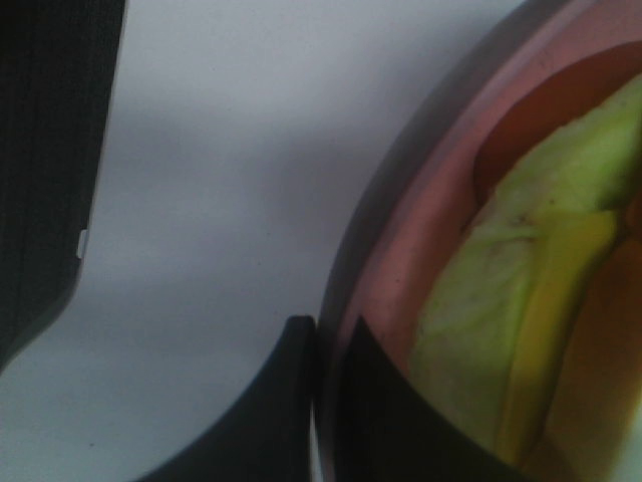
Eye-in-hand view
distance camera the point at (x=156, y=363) 232 mm
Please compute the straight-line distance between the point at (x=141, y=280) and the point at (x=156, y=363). 44 mm
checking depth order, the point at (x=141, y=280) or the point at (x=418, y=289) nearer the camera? the point at (x=418, y=289)
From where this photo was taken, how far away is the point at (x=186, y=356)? 235 mm
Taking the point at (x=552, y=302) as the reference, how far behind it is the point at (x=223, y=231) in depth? 95 mm
